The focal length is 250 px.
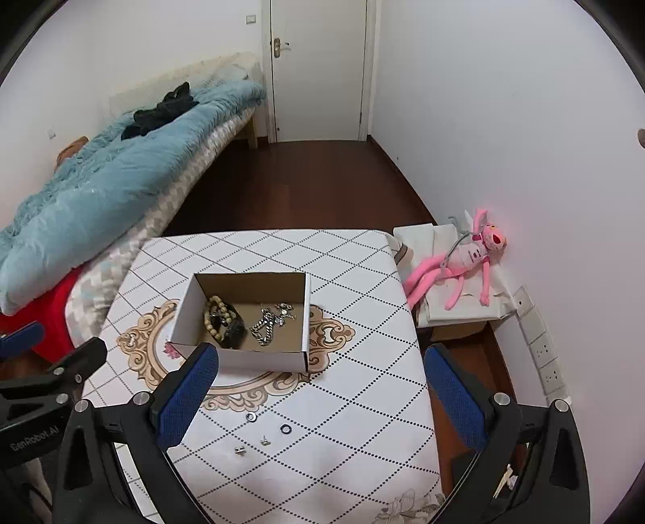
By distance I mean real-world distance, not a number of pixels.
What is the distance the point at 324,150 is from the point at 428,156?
1.082 metres

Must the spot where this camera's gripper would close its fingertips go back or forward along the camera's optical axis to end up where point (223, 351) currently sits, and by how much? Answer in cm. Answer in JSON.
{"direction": "forward", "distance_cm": 13.8}

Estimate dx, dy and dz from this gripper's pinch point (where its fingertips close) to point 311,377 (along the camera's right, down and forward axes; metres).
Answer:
(-0.014, 0.101, 0.182)

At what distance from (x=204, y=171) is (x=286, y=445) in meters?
0.991

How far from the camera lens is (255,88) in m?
1.361

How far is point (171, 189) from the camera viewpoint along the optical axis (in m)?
0.664

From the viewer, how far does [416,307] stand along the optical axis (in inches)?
28.09

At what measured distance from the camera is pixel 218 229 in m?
1.220

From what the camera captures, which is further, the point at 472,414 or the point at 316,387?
the point at 316,387

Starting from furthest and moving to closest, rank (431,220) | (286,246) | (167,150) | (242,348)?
(431,220), (167,150), (286,246), (242,348)

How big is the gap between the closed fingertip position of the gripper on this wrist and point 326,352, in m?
0.220

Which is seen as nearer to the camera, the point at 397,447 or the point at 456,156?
the point at 397,447

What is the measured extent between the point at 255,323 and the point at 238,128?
55.62 inches

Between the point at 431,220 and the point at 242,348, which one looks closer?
the point at 242,348

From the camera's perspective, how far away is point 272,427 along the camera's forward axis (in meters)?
0.264

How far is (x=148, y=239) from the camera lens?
54.2cm

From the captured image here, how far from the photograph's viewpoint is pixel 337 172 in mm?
1649

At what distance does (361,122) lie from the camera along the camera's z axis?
1.984 meters

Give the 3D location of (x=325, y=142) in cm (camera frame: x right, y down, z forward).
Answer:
(4.7, -122.5, 208.9)

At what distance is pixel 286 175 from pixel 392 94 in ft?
3.253

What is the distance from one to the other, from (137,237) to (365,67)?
2.150 meters

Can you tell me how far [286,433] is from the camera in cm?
25.9

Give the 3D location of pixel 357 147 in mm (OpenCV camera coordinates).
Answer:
(334, -1144, 2025)

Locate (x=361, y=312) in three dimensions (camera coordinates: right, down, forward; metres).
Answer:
(0.063, 0.060, 0.381)

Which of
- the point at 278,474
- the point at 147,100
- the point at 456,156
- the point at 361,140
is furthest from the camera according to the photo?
the point at 361,140

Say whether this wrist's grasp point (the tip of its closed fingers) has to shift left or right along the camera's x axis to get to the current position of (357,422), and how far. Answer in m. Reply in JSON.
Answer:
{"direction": "right", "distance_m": 0.045}

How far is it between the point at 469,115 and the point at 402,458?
1074mm
